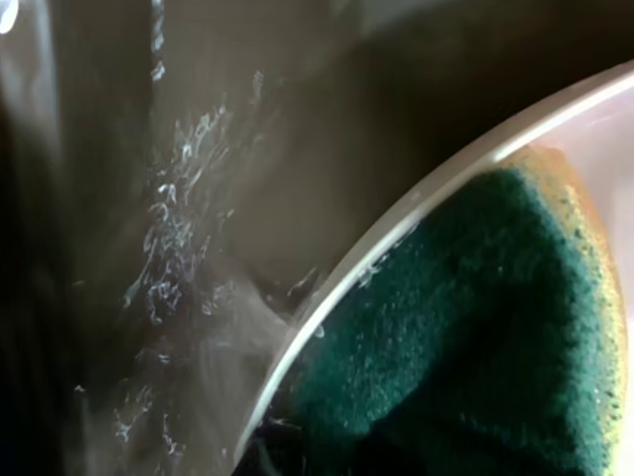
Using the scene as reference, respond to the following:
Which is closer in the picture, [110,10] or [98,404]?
[110,10]

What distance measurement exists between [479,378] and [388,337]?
0.024 metres

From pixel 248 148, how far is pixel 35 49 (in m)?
0.032

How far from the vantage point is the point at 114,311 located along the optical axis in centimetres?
8.9

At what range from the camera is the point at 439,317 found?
9.0cm

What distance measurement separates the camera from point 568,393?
0.100 m

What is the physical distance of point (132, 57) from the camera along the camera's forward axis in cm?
6.7

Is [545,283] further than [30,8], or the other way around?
[545,283]

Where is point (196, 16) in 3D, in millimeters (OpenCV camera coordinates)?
(-17, -31, 67)

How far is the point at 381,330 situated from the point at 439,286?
0.045 feet

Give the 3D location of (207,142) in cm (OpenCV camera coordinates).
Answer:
(-1.8, -1.5, 7.7)

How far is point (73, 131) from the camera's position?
72 millimetres

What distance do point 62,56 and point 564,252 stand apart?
95 mm

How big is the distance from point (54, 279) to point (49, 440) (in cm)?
4.1

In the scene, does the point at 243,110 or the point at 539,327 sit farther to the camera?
the point at 539,327

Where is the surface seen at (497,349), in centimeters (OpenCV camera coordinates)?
(3.7, 2.3, 9.7)

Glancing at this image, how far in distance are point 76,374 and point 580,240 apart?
10.5cm

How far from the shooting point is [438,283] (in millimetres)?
88

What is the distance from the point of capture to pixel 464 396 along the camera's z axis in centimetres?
9.6

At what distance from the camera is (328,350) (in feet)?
0.286

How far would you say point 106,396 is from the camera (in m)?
0.097
